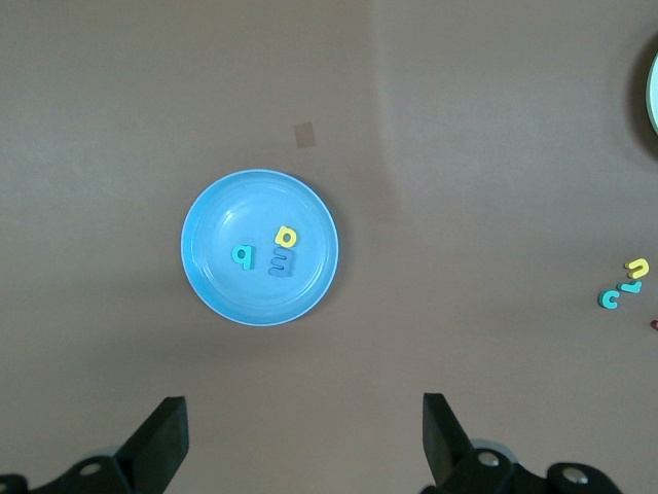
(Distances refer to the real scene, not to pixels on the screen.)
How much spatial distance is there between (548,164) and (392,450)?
44.4cm

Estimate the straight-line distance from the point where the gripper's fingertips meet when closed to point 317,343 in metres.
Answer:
0.38

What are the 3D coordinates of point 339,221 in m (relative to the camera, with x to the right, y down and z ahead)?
(0.010, -0.039, 0.521)

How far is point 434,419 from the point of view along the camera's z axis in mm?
131

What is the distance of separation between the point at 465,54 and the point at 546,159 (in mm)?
170

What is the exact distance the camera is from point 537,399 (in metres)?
0.55

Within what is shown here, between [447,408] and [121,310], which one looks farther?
[121,310]

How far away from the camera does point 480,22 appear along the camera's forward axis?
492 mm

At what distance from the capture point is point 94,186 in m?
0.51

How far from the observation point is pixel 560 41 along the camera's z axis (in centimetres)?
49.5

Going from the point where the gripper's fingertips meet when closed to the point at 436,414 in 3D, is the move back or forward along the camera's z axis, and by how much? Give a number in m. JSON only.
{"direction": "back", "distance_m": 0.033}

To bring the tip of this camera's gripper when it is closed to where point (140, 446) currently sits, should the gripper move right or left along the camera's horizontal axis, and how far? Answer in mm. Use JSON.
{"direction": "left", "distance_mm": 46}

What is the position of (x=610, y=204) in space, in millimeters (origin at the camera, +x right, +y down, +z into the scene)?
(367, -62, 521)

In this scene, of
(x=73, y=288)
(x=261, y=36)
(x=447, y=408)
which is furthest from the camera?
(x=73, y=288)

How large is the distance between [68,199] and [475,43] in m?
0.56

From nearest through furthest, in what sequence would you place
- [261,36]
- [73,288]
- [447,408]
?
[447,408], [261,36], [73,288]

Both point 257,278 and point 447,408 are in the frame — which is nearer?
point 447,408

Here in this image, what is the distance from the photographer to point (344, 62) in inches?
19.55

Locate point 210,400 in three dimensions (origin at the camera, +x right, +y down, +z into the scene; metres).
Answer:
(-0.170, 0.208, 0.552)

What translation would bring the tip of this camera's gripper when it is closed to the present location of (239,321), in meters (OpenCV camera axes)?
(-0.109, 0.028, 0.347)

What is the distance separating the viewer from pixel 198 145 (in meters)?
0.51

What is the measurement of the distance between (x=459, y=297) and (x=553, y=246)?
0.14 m

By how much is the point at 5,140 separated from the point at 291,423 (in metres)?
0.53

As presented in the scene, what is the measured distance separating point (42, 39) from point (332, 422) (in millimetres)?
621

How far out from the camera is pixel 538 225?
20.61 inches

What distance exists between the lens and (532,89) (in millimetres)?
502

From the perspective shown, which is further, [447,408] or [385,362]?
[385,362]
